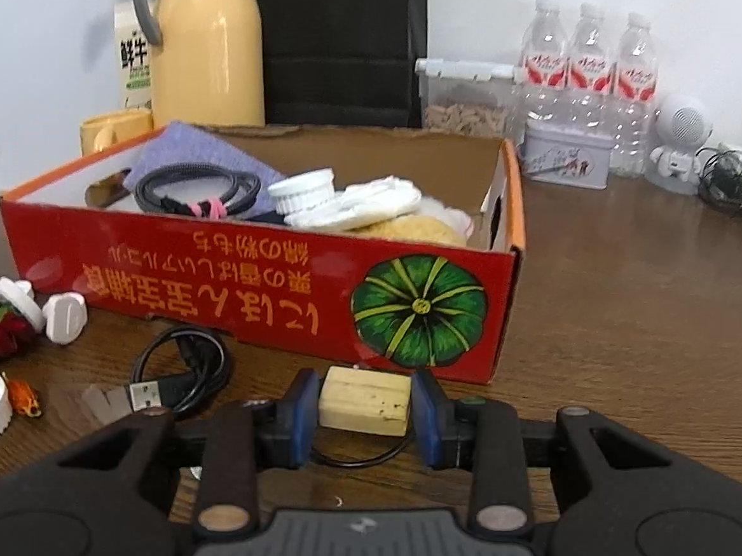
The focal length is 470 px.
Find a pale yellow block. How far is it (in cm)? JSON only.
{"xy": [365, 401], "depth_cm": 12.8}
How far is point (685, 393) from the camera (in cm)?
20.3
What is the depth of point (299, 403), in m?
0.108
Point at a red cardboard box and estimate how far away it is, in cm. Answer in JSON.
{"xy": [263, 280], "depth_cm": 21.7}
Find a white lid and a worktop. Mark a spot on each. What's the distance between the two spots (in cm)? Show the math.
White lid: at (302, 196), depth ≈ 27.1 cm
Worktop: at (651, 318), depth ≈ 26.7 cm
Difference in the image plane ≈ 23.4 cm
Depth difference = 27.1 − 26.7 = 0.4 cm
Straight-line distance = √(difference in the image plane² + depth difference²) = √(23.4² + 0.4²) = 23.4 cm
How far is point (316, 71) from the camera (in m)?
0.574
